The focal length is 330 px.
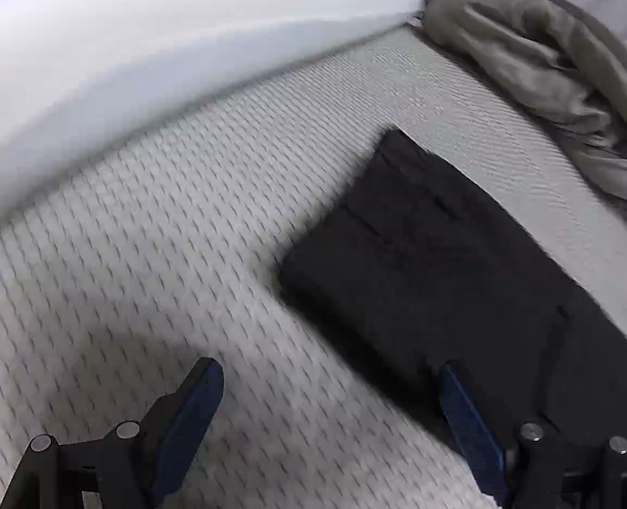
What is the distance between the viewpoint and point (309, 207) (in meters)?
0.208

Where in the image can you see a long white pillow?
(122, 68)

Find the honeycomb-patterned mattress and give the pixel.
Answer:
(122, 285)

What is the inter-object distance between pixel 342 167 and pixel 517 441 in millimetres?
208

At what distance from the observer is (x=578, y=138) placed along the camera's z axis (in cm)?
40.3

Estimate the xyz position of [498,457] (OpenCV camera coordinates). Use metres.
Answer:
(0.045, 0.049, 0.062)

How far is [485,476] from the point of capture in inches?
2.58

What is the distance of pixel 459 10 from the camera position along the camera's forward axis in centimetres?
41.4

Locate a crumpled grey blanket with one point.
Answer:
(610, 112)

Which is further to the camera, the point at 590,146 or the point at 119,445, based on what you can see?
the point at 590,146

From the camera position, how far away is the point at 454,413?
3.84 inches

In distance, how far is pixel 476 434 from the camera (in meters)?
0.077

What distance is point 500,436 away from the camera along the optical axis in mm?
68

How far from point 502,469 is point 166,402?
0.094 metres

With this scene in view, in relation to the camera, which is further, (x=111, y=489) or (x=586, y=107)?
(x=586, y=107)

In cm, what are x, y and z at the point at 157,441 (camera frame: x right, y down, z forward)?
(-4.0, 4.6, 6.9)

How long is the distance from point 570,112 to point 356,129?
39.9 centimetres

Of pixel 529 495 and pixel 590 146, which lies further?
pixel 590 146

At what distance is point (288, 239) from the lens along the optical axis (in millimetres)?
191

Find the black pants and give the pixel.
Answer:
(448, 269)
